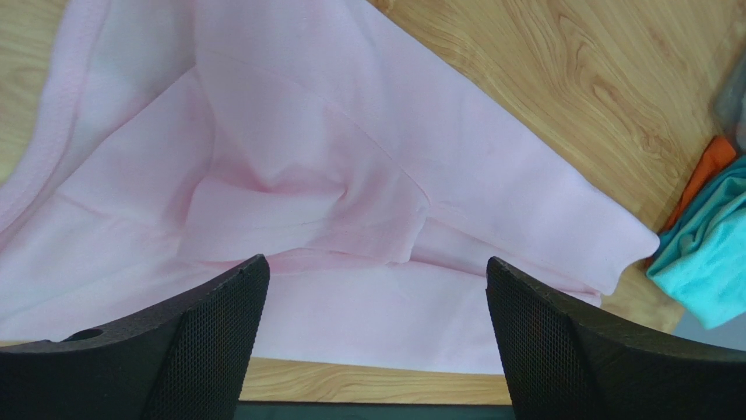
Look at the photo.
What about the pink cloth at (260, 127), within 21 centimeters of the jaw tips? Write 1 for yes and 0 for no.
1
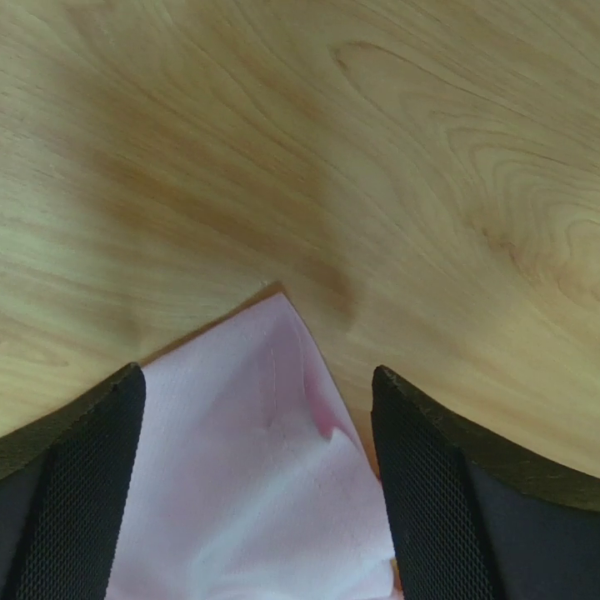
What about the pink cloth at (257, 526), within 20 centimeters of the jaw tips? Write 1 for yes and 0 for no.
1
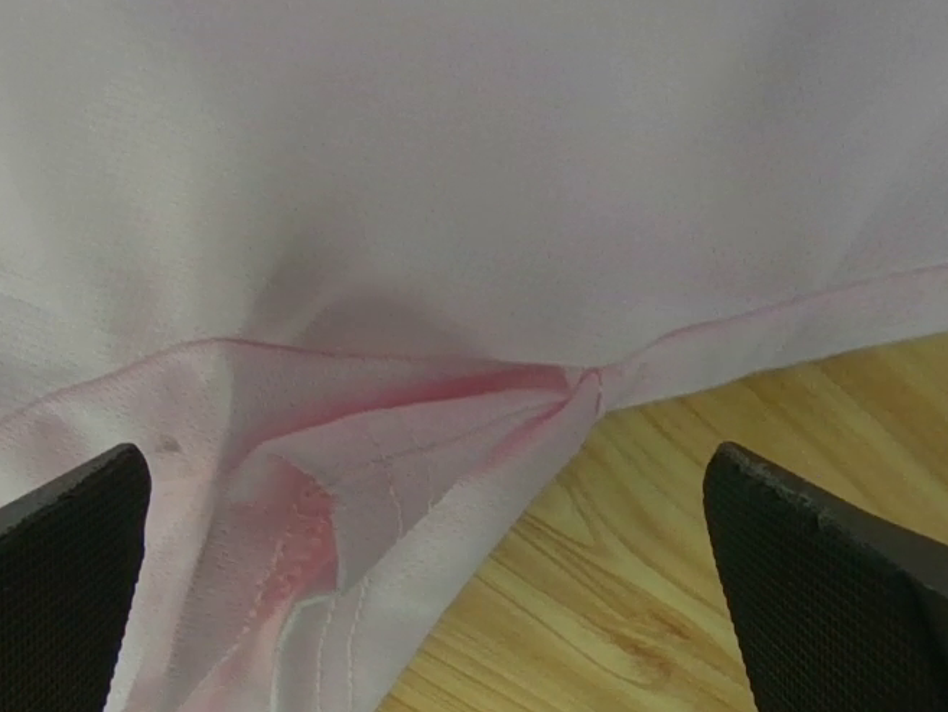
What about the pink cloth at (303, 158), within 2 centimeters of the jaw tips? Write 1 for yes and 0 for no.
0
